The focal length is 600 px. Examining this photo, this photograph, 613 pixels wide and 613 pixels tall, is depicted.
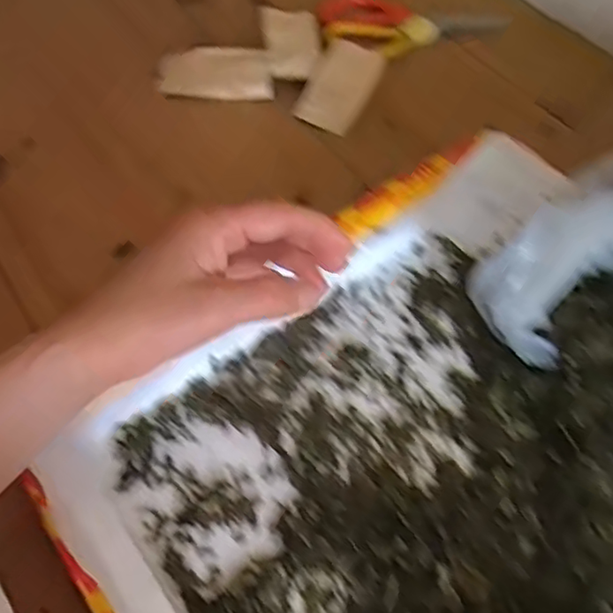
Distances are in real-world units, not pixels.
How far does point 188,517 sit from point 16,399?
137 millimetres

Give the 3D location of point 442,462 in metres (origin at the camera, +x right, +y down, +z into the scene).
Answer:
(0.088, 0.100, 0.384)

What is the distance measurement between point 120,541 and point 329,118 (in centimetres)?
42.1

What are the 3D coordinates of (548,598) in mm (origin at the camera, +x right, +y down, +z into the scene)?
(139, 168, 343)

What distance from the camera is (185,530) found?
35.0cm

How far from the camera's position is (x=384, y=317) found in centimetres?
44.3

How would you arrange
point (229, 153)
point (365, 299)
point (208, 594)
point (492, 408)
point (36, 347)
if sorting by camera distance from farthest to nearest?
point (229, 153)
point (365, 299)
point (492, 408)
point (208, 594)
point (36, 347)

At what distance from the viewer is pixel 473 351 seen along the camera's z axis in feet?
1.42

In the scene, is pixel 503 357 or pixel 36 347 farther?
pixel 503 357

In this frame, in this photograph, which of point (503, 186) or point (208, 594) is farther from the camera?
point (503, 186)

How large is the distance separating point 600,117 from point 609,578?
0.46 metres

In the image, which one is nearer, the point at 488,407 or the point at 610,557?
the point at 610,557

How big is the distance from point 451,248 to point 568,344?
12.7 centimetres

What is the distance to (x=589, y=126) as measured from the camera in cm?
60.5

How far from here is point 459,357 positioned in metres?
0.43

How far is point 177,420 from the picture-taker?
388 millimetres

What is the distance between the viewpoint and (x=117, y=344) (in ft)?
0.88

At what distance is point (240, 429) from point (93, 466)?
92 millimetres

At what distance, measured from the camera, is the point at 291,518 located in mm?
360

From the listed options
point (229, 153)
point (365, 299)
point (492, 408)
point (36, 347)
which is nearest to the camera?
point (36, 347)

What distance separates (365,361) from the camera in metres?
0.42

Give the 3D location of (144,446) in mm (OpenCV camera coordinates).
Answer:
(-102, 88, 375)

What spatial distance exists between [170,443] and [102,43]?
38.5 centimetres
